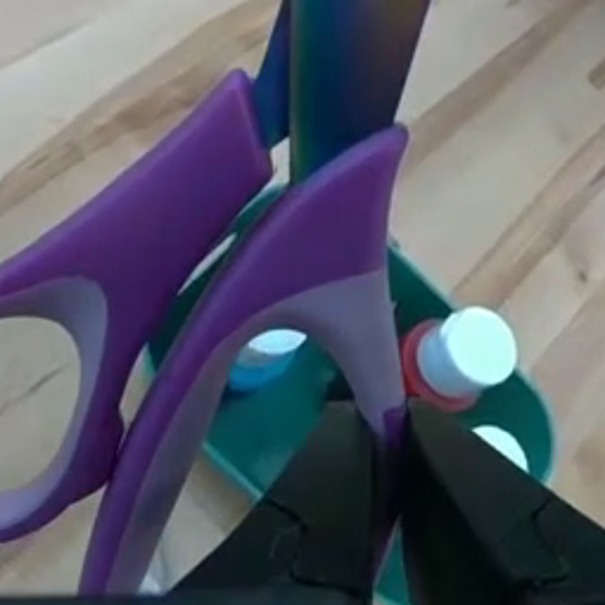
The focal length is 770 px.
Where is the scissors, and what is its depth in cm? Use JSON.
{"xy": [98, 276], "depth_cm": 8.9}
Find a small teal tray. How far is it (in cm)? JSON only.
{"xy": [266, 409], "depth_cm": 32.4}
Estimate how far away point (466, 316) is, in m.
0.254
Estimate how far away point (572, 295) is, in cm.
40.4
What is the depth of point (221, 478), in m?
0.310
